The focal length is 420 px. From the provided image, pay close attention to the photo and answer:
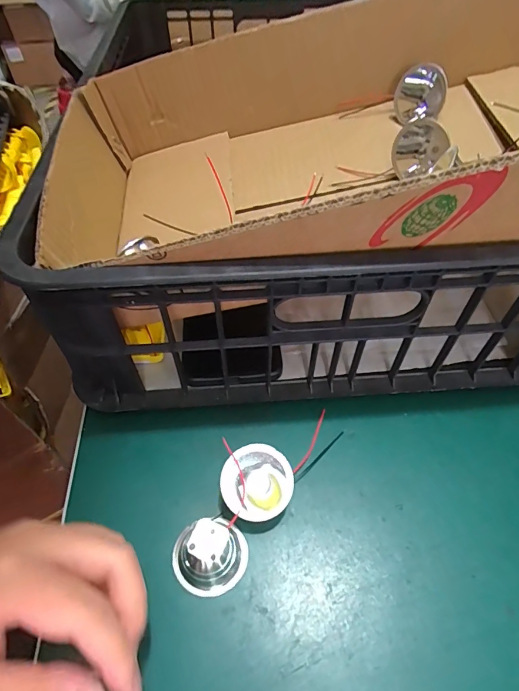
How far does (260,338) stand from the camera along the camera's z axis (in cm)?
28.2

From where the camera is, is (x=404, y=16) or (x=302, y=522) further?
(x=404, y=16)

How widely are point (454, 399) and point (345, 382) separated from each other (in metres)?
0.084

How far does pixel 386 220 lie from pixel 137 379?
20.9cm

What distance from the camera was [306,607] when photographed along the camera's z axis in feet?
0.797

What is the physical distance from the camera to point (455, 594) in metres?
0.247

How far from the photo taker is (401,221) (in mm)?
215

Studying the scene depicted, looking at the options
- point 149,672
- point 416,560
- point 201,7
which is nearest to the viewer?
point 149,672

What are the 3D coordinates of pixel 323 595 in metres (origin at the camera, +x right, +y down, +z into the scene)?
(0.038, 0.148, 0.247)

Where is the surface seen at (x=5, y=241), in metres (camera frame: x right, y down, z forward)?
(-0.145, -0.059, 0.238)

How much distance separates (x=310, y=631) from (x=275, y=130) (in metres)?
0.395

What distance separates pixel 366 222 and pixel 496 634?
24.1 centimetres

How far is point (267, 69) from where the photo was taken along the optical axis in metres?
0.348

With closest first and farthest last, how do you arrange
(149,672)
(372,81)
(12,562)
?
(12,562), (149,672), (372,81)

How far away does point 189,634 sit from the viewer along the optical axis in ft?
0.773

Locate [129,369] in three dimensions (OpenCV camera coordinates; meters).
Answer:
(-0.097, 0.018, 0.313)

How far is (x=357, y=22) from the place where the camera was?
32.8 cm

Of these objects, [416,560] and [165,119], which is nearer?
[416,560]

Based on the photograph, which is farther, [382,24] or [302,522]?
[382,24]

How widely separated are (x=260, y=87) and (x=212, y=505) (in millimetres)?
340

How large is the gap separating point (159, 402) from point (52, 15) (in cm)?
125.3

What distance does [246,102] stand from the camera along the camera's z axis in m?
0.370

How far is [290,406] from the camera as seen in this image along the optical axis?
32.1 cm
